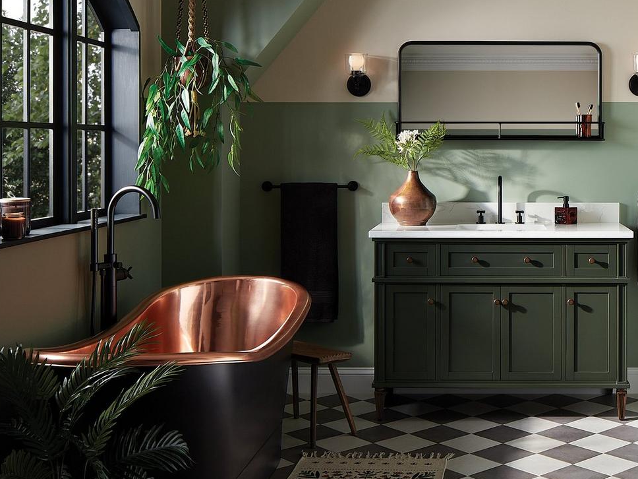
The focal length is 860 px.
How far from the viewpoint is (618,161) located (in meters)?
4.44

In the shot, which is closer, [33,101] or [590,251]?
[33,101]

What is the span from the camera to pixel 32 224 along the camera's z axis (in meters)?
3.28

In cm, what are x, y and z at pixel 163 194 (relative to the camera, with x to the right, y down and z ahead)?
(-76, -22, 431)

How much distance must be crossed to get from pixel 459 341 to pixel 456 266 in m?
0.37

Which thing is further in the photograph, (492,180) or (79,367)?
(492,180)

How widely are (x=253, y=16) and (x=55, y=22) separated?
41.9 inches

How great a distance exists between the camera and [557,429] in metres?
3.96

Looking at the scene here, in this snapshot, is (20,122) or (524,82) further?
(524,82)

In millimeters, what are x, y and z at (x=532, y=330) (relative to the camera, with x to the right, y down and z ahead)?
(1040, 444, 4091)

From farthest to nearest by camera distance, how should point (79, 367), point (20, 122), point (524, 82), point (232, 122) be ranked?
point (524, 82) → point (232, 122) → point (20, 122) → point (79, 367)

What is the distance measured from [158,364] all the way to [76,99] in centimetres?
154

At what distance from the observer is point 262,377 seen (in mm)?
2834

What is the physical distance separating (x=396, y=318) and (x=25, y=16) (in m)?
2.09

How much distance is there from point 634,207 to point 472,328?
116cm

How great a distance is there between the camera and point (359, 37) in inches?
180

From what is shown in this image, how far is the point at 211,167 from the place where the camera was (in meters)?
4.04

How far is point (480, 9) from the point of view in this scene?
4.49 meters

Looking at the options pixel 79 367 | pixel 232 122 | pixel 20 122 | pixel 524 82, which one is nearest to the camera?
pixel 79 367

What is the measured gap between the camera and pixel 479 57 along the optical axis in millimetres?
4520

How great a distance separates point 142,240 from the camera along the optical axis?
408 cm

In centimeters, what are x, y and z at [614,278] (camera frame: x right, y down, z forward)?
(142, 19, 401)

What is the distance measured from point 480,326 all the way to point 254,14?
188 cm
